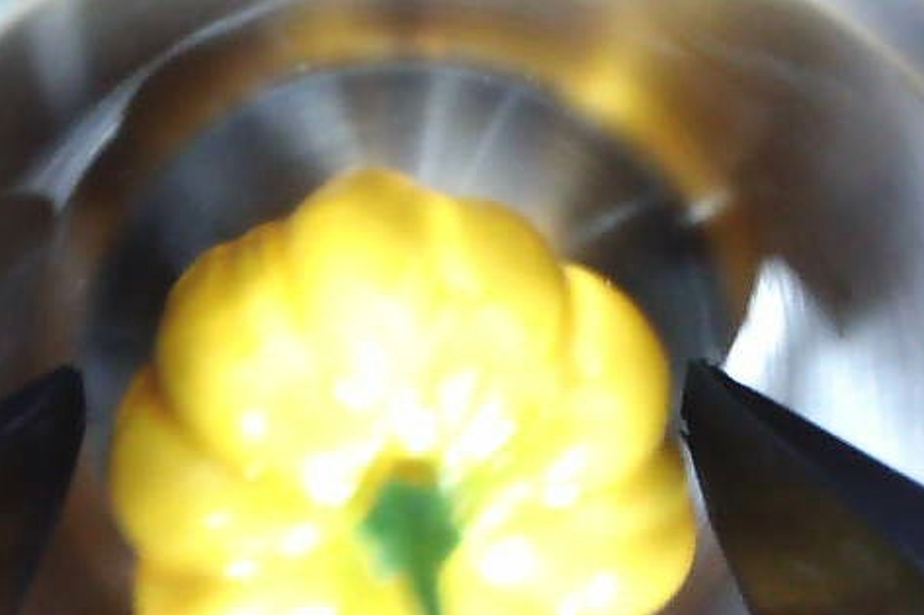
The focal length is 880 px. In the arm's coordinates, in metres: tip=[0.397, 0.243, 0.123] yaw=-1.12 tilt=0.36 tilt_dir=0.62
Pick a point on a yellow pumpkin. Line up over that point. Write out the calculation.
Yellow pumpkin: pixel (407, 401)
Where the gripper would land: (390, 394)
Error right in the picture ≈ 0.003 m
Error up in the picture ≈ 0.005 m
Picture right, in the arm's axes = (cos(yaw), sin(yaw)) = (cos(-1.12), sin(-1.12)) = (0.436, -0.900)
Picture up, in the arm's axes = (-sin(yaw), cos(yaw)) = (0.900, 0.436)
Move = error right * picture right + error up * picture up = 0.003 * (0.436, -0.900) + 0.005 * (0.900, 0.436) = (0.006, -0.001) m
Goal = tip + move = (0.397, 0.243) + (0.006, -0.001) = (0.403, 0.242) m
Length of the move = sqrt(0.006^2 + (-0.001)^2) = 0.006 m
Already lined up (within 0.02 m)? 0.006 < 0.02, so yes
